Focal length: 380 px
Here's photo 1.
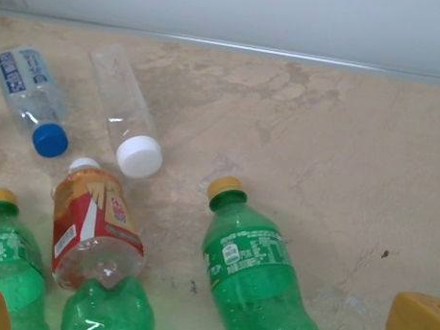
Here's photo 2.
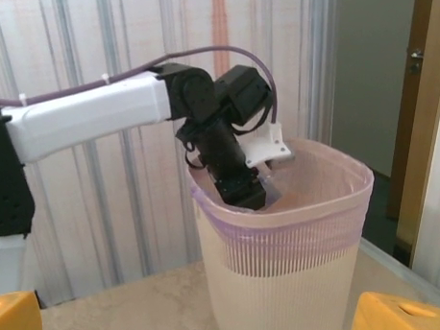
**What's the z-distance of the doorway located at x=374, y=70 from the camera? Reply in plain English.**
The camera sees the doorway located at x=374, y=70 at a depth of 270.6cm.

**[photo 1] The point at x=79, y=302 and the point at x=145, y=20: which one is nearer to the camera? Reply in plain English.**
Between the point at x=79, y=302 and the point at x=145, y=20, the one that comes first in depth is the point at x=79, y=302.

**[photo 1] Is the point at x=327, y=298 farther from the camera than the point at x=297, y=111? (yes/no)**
no

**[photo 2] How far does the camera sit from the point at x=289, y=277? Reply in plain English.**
Relative to the camera, the point at x=289, y=277 sits at a depth of 51.7cm.

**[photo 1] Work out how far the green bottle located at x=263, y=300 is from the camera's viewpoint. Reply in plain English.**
The estimated depth of the green bottle located at x=263, y=300 from the camera is 24.2cm.

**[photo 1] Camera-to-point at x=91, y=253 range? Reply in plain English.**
The z-distance from the camera to the point at x=91, y=253 is 24.8cm.

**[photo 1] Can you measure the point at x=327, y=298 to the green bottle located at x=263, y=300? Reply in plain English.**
A straight line from the point at x=327, y=298 to the green bottle located at x=263, y=300 would be 8.1cm long.

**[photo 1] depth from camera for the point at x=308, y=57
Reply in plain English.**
By my estimate, the point at x=308, y=57 is 51.1cm from the camera.

